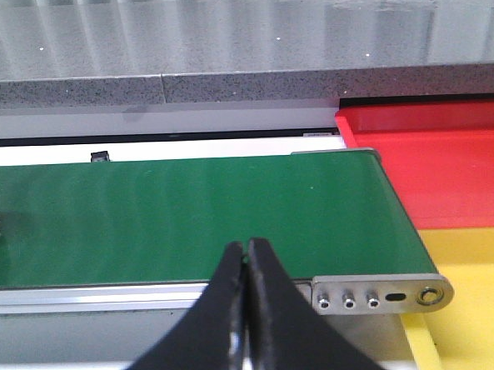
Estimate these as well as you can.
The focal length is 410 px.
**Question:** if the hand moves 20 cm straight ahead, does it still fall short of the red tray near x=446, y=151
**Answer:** yes

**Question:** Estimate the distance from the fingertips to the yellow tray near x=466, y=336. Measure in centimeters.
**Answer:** 23.0 cm

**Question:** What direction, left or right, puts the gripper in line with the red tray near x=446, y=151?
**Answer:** right

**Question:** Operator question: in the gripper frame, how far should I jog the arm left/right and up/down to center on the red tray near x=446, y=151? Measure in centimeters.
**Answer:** right 23.3 cm / down 9.1 cm

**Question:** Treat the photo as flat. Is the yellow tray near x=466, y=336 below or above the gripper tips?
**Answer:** below

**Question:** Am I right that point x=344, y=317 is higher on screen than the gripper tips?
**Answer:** no

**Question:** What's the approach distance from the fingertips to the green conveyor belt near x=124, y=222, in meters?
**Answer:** 0.166 m

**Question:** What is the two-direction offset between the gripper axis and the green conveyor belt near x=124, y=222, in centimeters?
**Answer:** left 9.2 cm / down 7.6 cm

